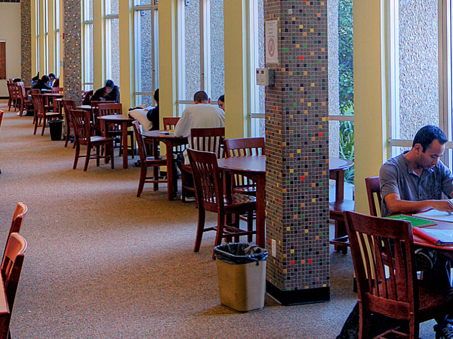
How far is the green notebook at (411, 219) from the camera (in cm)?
387.5
